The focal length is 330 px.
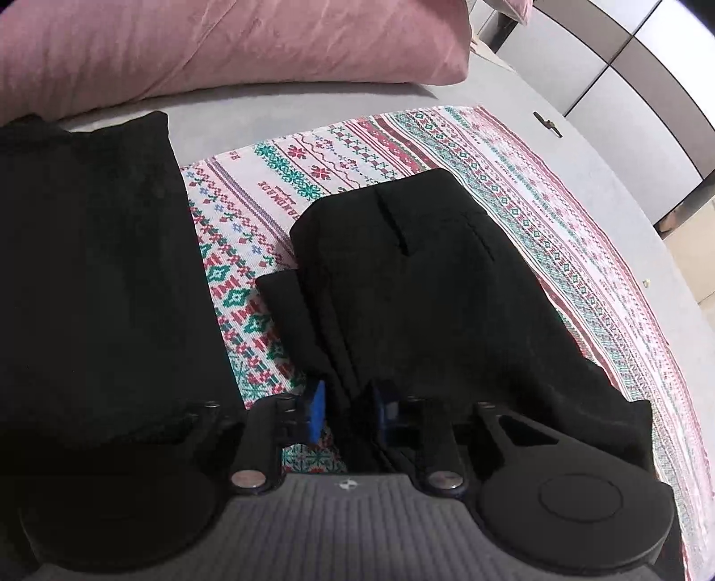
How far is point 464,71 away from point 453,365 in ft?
1.21

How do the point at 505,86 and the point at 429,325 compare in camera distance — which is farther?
the point at 505,86

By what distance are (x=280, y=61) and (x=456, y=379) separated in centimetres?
26.2

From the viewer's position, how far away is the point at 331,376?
5.71 inches

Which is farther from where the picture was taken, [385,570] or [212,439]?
[212,439]

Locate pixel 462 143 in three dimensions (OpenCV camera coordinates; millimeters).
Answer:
(131, -184, 336)

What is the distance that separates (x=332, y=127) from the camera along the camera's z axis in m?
0.26

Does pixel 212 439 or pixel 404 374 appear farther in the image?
pixel 404 374

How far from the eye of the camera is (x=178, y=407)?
11.6cm

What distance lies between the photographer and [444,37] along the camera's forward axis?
0.27 metres

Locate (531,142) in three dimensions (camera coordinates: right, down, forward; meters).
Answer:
(0.312, -0.277, 0.461)

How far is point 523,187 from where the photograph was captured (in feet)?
1.14

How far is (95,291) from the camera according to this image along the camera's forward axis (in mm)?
116

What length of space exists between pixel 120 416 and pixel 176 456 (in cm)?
6.4

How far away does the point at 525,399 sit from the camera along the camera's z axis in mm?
163

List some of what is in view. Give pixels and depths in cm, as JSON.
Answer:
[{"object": "patterned blanket", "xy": [286, 179], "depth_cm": 20.9}, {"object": "black pants", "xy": [425, 291], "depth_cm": 17.1}, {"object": "separate dark garment", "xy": [90, 268], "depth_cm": 11.8}, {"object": "pink pillow", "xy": [224, 45], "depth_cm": 17.4}]

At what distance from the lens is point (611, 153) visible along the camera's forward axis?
1.29m

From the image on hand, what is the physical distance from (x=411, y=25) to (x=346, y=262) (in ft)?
0.88
